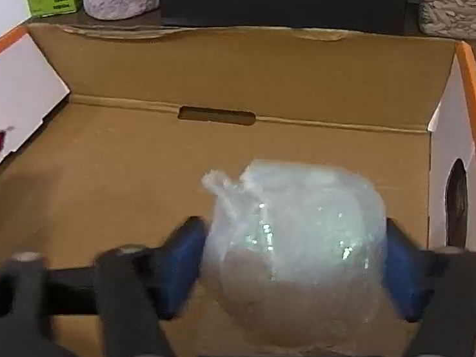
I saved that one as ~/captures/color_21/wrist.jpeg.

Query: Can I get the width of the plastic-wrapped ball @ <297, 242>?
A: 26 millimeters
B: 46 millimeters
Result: B
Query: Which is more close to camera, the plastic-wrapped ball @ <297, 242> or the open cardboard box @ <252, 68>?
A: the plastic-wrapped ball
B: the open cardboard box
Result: A
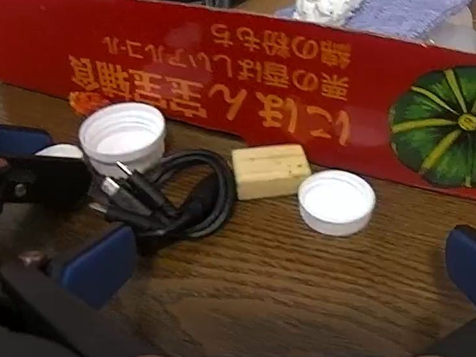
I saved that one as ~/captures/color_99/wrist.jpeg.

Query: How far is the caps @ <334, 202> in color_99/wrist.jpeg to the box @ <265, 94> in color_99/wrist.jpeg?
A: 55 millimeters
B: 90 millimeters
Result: A
